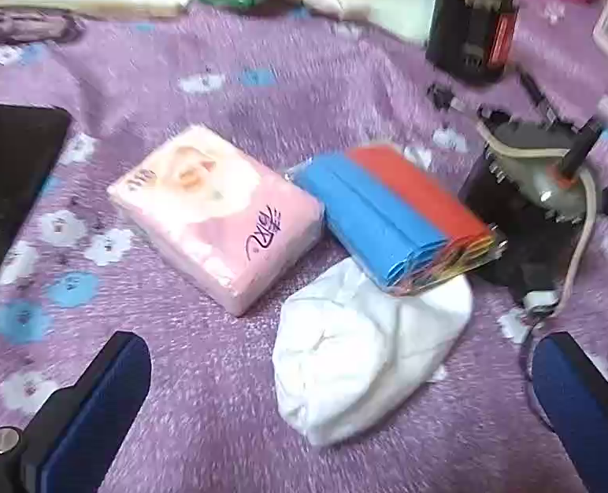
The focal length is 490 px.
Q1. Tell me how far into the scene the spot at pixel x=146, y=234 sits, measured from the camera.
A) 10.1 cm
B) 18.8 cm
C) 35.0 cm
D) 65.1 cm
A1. B) 18.8 cm

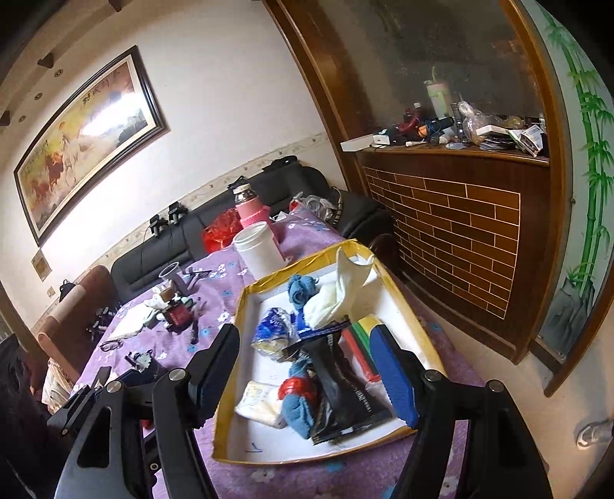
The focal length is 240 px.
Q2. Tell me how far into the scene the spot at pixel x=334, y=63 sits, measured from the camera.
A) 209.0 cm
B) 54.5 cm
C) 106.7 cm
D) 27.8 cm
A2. C) 106.7 cm

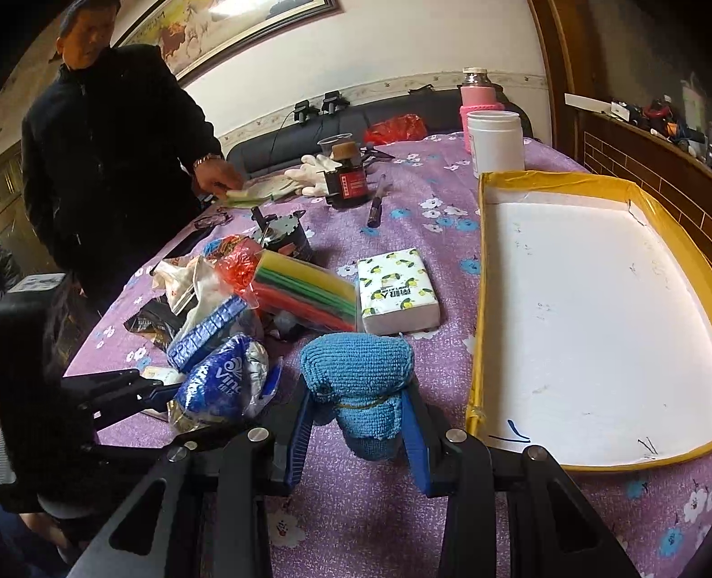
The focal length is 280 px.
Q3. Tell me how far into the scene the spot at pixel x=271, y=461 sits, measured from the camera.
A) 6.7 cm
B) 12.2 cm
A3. A) 6.7 cm

